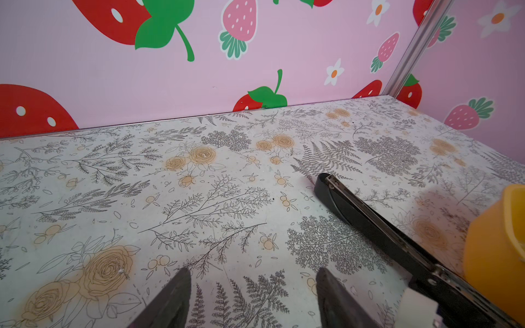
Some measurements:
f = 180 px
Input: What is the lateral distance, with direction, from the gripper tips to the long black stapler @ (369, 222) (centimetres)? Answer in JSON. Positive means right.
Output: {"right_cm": 12.9}
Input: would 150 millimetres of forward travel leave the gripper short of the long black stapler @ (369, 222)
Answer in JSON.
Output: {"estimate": false}
